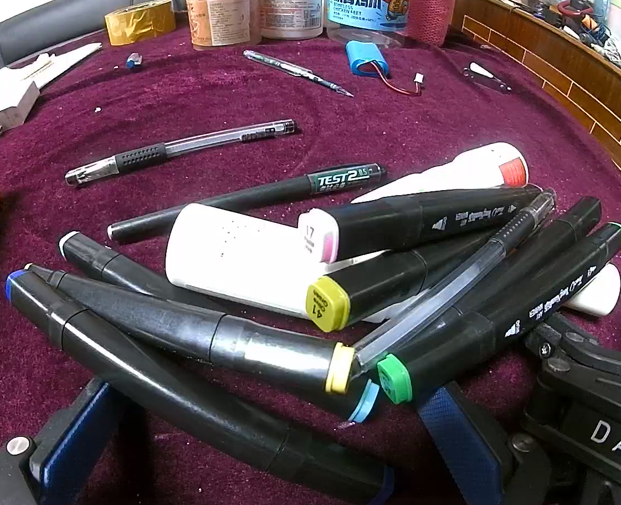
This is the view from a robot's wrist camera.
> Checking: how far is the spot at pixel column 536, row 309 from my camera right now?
The camera is separated from the spot at pixel column 536, row 309 by 9.4 cm.
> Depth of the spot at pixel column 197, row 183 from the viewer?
The distance between the lens and the spot at pixel column 197, row 183 is 17.0 cm.
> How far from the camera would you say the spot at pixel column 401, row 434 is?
The distance from the camera to the spot at pixel column 401, row 434 is 9.9 cm.
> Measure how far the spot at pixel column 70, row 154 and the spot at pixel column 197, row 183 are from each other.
A string stretched from the spot at pixel column 70, row 154 to the spot at pixel column 197, row 183 would measure 11.0 cm.
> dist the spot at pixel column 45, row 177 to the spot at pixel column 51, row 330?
Straight-line distance, the spot at pixel column 45, row 177 to the spot at pixel column 51, row 330: 15.0 cm.
